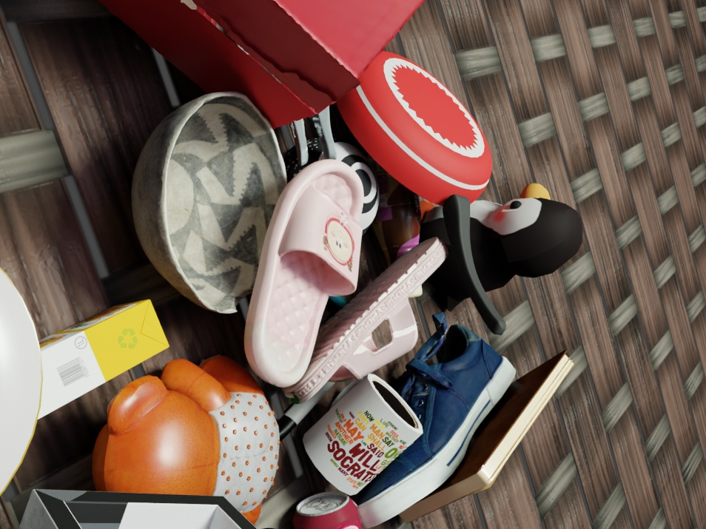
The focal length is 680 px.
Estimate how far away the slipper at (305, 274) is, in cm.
60.7
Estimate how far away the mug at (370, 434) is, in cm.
66.7
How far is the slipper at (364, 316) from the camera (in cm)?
68.1
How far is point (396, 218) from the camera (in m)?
0.747
